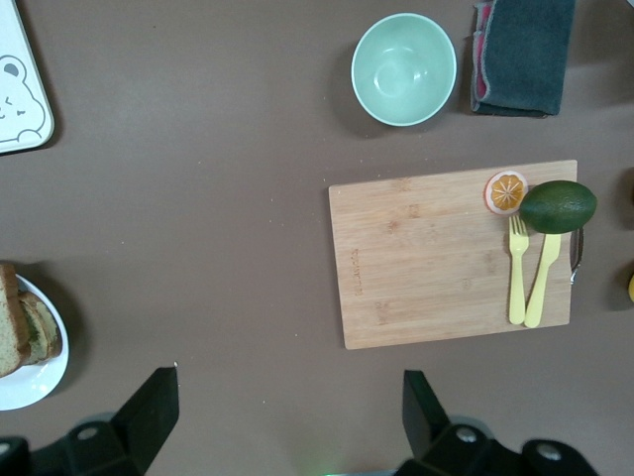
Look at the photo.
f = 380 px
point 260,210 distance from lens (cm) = 52.2
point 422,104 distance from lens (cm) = 46.1
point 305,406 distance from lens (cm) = 59.4
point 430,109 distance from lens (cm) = 44.9
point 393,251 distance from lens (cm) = 52.3
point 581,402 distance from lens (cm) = 59.6
